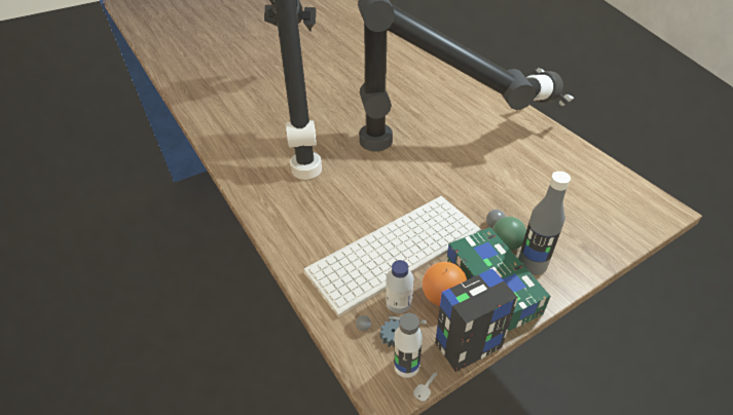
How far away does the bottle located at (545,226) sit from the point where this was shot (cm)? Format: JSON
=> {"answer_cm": 85.9}
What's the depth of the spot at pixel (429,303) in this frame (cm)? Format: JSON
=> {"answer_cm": 91.5}
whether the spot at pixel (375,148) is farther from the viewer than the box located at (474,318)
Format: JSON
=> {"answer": true}
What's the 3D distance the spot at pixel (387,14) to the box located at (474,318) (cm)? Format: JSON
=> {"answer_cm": 64.7}
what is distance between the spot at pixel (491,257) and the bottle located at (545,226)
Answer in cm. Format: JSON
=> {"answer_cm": 11.5}
